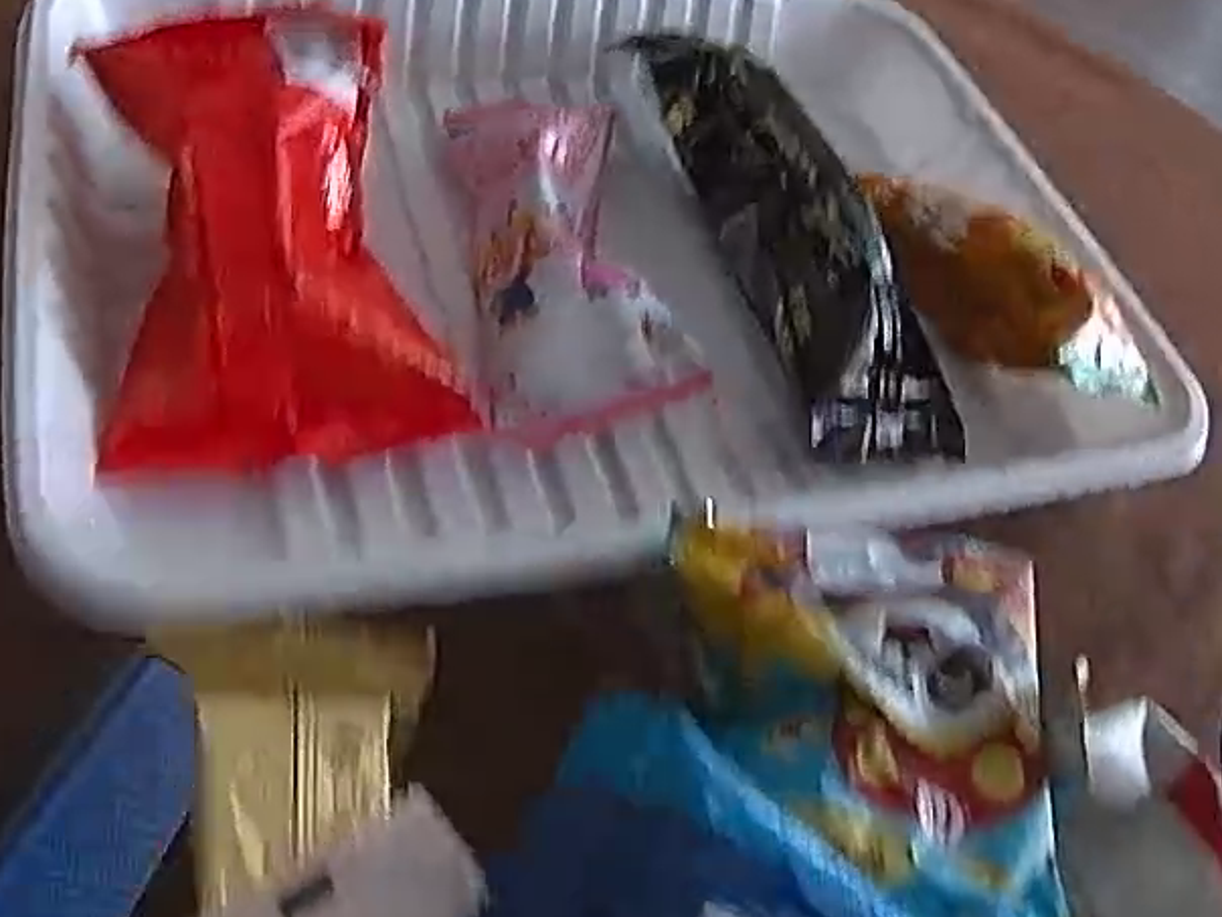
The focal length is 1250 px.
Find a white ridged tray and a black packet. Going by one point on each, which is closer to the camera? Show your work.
White ridged tray: pixel (545, 557), depth ≈ 22.5 cm
Black packet: pixel (808, 264), depth ≈ 30.7 cm
Compare the depths: 22.5 < 30.7
Answer: white ridged tray
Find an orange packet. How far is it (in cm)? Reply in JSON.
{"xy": [990, 284], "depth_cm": 31.8}
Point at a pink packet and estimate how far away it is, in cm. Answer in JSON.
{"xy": [545, 264], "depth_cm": 28.2}
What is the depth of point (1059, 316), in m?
0.304
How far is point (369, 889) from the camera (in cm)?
17.2
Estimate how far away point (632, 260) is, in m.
0.330
